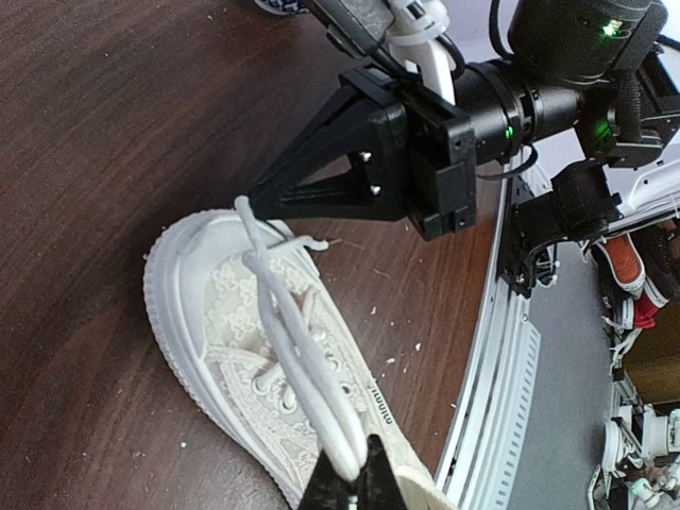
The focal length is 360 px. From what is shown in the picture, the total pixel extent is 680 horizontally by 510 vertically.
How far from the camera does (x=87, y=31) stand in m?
0.18

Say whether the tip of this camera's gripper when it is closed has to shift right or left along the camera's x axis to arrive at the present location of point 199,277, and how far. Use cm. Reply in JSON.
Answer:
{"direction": "left", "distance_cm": 7.0}

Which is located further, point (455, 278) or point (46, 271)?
point (455, 278)

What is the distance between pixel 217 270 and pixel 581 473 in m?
0.61

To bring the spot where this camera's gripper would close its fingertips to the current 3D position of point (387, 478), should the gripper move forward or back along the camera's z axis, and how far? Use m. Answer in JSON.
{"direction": "back", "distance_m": 0.024}

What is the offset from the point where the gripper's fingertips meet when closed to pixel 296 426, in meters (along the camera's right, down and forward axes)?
(-0.026, 0.023, 0.064)

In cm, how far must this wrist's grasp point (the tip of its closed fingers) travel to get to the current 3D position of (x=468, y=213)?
12.0

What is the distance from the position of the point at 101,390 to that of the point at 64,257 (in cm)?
7.6

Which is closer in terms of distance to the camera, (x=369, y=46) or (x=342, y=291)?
(x=369, y=46)

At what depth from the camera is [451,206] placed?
0.524 feet

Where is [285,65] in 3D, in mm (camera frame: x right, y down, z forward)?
(-58, -183, 288)

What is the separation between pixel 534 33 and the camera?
0.13 meters

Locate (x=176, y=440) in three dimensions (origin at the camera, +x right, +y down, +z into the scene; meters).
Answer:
(-0.096, 0.097, 0.167)

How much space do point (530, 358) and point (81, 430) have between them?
0.44 m

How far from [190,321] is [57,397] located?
0.304 ft

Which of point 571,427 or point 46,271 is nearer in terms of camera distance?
point 46,271

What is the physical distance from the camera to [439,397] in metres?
0.29

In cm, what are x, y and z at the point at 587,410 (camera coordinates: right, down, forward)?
(39.5, 24.1, 47.2)

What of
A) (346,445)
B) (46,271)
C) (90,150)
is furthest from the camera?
(90,150)

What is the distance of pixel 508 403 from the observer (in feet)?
1.12

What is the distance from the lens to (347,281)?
0.27 metres

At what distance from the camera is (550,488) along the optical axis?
360 millimetres

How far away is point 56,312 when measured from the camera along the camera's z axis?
146 millimetres

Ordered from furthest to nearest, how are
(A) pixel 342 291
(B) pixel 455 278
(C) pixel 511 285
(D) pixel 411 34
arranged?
(C) pixel 511 285, (B) pixel 455 278, (A) pixel 342 291, (D) pixel 411 34

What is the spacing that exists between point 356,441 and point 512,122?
0.543 feet

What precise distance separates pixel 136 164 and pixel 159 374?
5.09 inches

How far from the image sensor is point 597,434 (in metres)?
0.49
